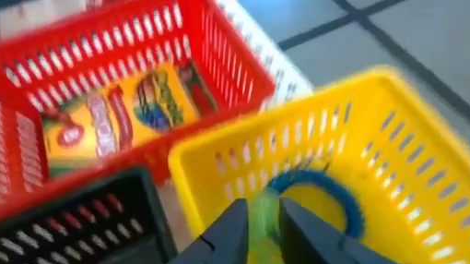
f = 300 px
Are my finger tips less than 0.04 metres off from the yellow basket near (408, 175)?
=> no
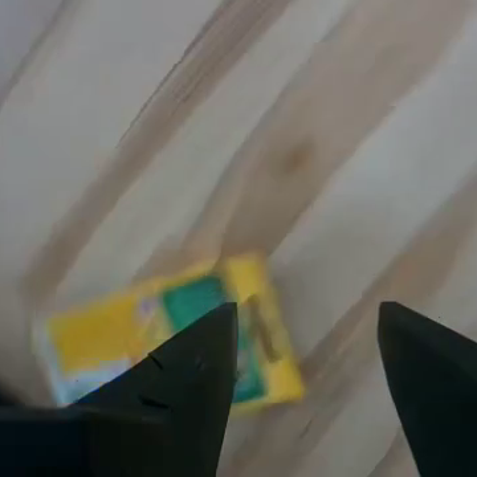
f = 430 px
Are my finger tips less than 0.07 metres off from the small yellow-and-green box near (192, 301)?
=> no
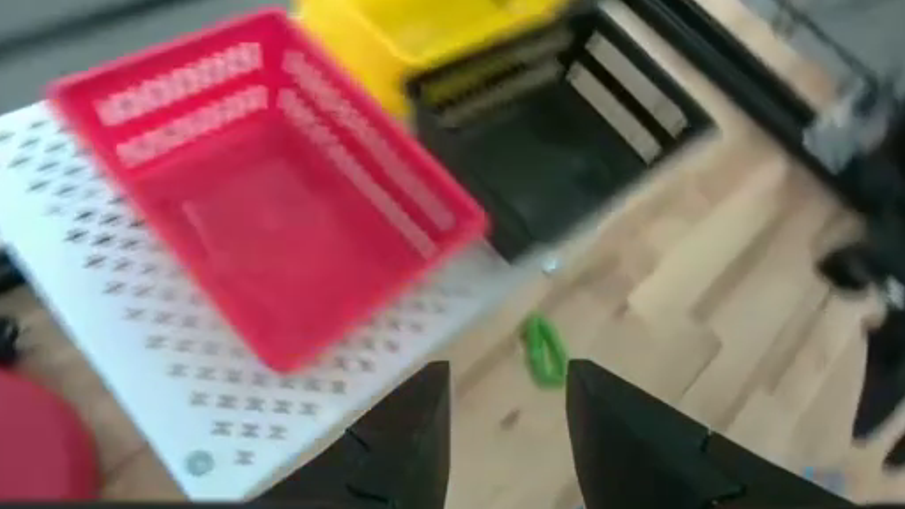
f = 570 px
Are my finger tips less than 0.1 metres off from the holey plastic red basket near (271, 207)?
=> no
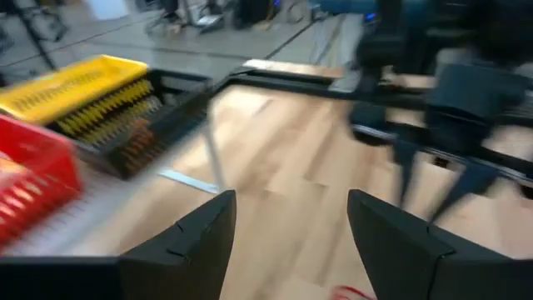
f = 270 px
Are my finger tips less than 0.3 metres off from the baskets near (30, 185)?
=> yes
